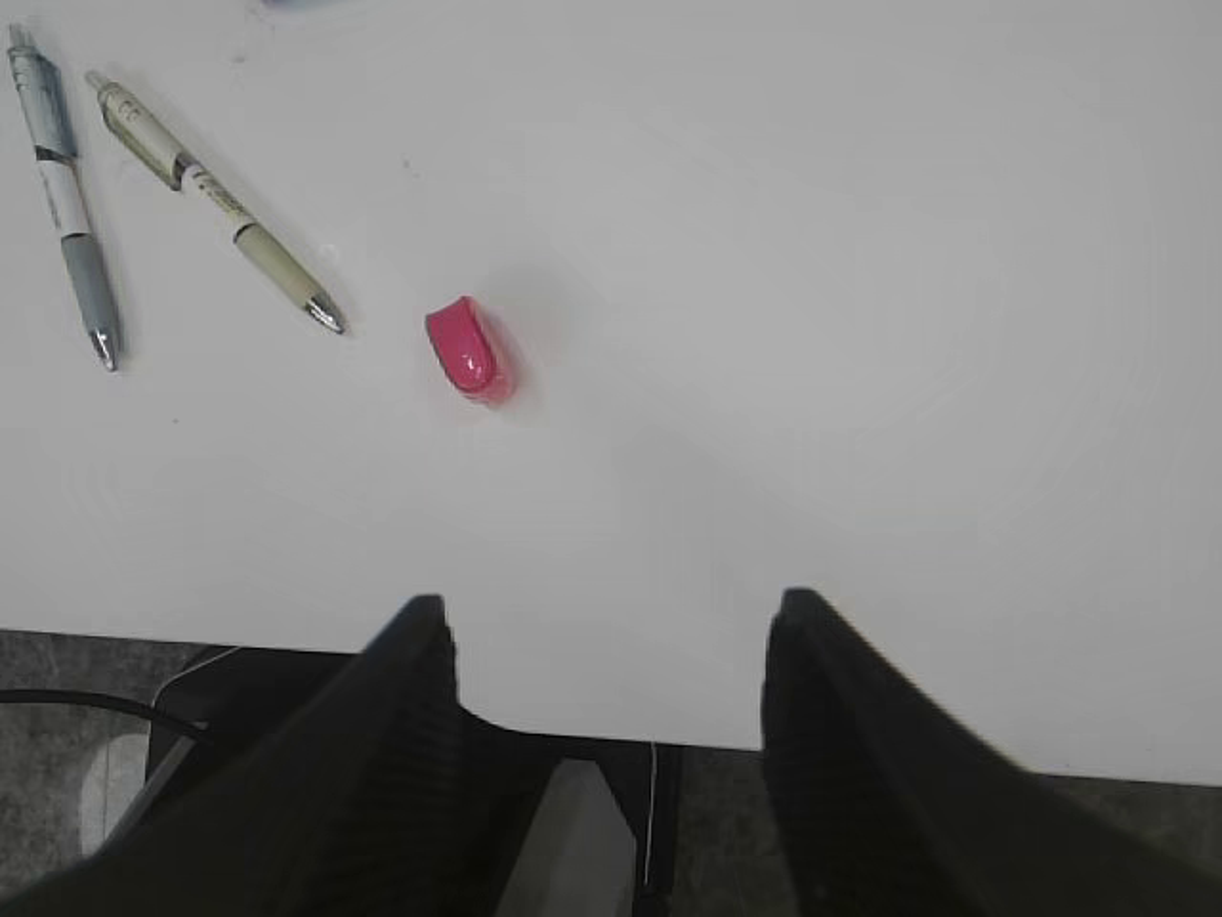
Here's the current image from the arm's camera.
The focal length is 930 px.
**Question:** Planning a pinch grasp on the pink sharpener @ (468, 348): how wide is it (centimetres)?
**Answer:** 2.3cm

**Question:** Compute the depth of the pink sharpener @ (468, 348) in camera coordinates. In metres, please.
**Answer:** 0.331m

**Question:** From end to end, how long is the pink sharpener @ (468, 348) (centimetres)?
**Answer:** 4.0cm

